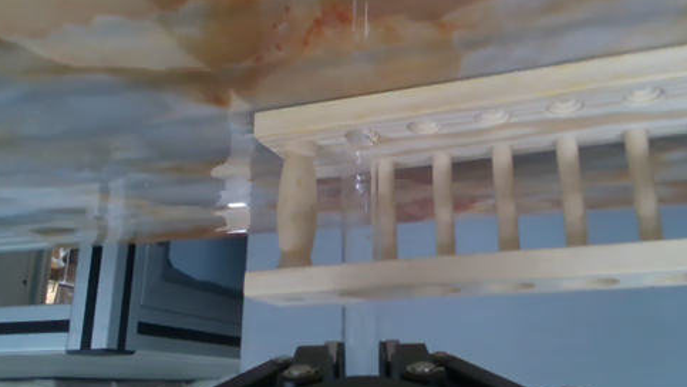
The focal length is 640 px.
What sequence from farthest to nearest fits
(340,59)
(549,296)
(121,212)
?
(549,296) > (121,212) > (340,59)

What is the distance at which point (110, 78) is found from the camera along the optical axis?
0.27 metres

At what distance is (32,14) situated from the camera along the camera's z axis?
0.747 feet

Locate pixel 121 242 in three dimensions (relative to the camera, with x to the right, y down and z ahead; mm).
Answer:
(-185, 41, 551)

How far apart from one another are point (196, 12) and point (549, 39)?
12.8 centimetres

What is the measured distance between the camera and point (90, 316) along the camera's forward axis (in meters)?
0.64

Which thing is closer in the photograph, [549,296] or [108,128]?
[108,128]

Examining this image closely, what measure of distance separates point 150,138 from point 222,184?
78 millimetres

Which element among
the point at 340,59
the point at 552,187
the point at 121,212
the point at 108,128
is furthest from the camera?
the point at 121,212

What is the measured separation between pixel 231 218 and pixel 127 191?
8.6cm

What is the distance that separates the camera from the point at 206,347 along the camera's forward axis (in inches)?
31.17

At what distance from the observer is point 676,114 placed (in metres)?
0.27

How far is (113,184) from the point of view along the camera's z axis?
404mm

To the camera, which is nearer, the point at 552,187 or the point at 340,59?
the point at 340,59

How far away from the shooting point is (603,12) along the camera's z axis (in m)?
0.22

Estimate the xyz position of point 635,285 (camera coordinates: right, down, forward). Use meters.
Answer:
(0.113, 0.035, 0.245)

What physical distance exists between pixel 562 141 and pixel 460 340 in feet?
1.21

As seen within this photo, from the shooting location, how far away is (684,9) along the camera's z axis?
0.709 feet

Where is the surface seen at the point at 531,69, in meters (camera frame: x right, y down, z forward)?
(0.077, -0.051, 0.258)

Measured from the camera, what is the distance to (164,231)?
20.19 inches

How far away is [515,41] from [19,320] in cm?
60.5

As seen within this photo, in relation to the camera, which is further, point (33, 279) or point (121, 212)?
point (33, 279)

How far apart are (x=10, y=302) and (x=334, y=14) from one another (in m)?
0.58
